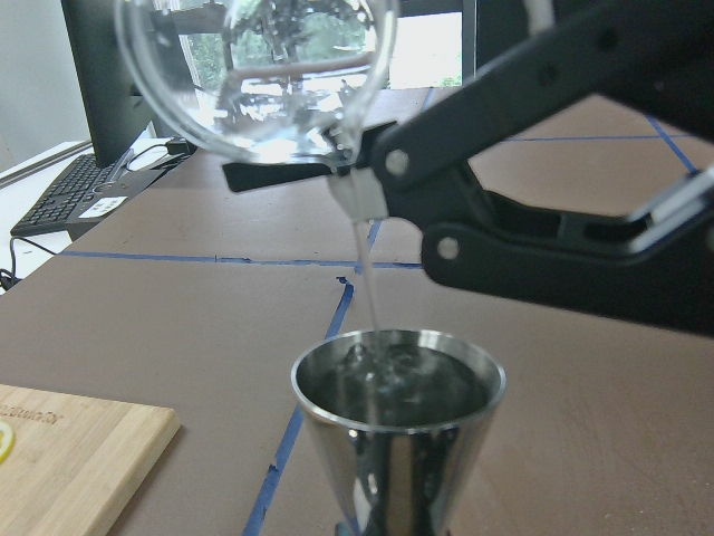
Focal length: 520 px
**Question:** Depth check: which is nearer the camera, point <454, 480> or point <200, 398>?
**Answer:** point <454, 480>

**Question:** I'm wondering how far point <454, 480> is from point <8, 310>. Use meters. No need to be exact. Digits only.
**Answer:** 0.56

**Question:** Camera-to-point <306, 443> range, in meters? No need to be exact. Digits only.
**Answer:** 0.37

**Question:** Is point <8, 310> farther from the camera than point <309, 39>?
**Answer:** Yes.

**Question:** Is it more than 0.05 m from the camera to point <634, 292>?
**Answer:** Yes.

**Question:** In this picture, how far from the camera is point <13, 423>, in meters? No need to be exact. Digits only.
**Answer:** 0.39

